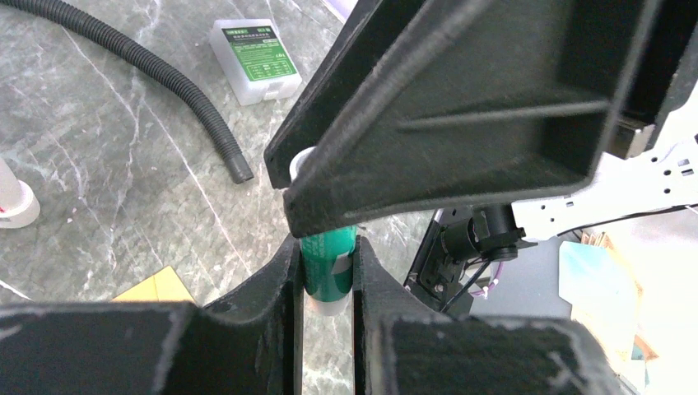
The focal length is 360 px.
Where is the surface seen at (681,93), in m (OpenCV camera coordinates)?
(0.088, -0.028, 0.093)

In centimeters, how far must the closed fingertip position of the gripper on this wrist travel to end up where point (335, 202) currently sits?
6.8

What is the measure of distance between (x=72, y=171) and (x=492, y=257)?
0.513 metres

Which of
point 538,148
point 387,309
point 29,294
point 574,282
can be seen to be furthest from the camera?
point 574,282

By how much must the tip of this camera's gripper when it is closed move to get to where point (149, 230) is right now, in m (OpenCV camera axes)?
(-0.203, 0.015, 0.222)

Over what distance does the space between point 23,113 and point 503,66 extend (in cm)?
45.0

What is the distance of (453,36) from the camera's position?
0.233 feet

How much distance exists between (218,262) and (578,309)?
0.723 m

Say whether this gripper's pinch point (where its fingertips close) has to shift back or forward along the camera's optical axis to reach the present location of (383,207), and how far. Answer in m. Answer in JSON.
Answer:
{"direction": "back", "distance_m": 0.059}

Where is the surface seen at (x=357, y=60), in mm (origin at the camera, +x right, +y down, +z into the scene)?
(3, -39, 98)

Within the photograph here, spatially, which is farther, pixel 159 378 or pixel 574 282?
pixel 574 282

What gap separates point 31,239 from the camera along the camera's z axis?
319mm

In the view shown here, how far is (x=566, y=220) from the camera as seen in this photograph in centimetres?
41.6

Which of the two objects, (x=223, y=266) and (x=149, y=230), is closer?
(x=149, y=230)

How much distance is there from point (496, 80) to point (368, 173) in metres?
0.037

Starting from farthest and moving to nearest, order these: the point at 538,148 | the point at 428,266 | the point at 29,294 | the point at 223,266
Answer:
1. the point at 428,266
2. the point at 223,266
3. the point at 29,294
4. the point at 538,148

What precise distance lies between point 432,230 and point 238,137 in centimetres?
33.4

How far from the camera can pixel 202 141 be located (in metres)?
0.434

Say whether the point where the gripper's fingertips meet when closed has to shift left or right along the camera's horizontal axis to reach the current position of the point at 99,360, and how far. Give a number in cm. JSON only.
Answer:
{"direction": "left", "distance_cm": 1.7}

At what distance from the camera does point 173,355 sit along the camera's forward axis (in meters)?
0.034

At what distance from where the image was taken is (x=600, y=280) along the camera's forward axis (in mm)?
798

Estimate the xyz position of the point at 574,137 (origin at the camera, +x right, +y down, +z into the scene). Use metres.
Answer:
(0.058, -0.016, 0.090)

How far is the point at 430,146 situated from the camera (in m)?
0.086

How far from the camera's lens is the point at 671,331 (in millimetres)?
1208

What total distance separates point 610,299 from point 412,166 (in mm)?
944

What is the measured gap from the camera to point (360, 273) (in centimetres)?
9.9
